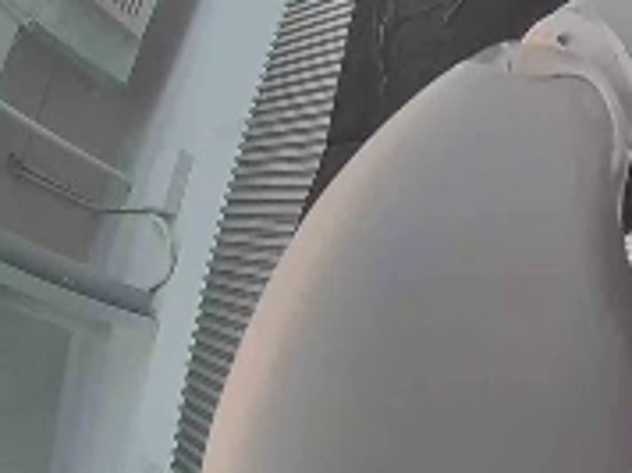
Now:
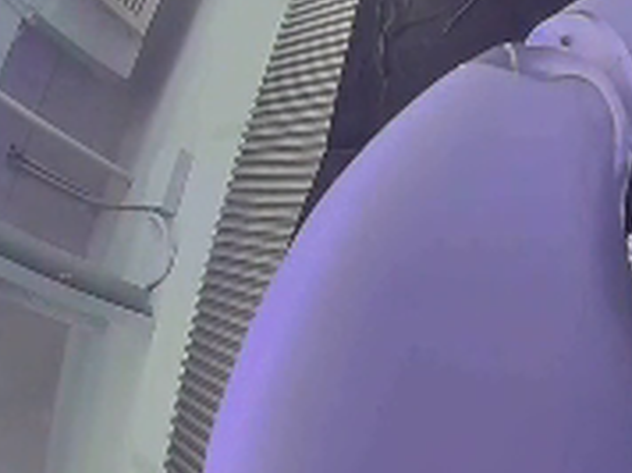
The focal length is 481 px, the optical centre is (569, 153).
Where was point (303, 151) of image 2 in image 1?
[303, 147]
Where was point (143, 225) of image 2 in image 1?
[144, 228]
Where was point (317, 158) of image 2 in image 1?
[317, 154]
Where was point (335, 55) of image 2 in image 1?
[333, 51]
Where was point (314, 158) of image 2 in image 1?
[314, 154]
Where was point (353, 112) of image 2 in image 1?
[352, 107]
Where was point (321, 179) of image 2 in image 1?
[320, 176]
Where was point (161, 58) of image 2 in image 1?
[159, 61]
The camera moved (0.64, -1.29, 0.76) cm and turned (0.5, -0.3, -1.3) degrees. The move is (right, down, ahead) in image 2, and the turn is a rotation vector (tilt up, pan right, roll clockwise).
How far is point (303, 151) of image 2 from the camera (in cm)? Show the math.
In image 1: (303, 147)
Lens distortion: too large to triangulate
Depth by eye: about 109.3 cm
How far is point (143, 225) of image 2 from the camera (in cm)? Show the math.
In image 1: (144, 228)
Lens distortion: too large to triangulate
Depth by eye: about 122.6 cm
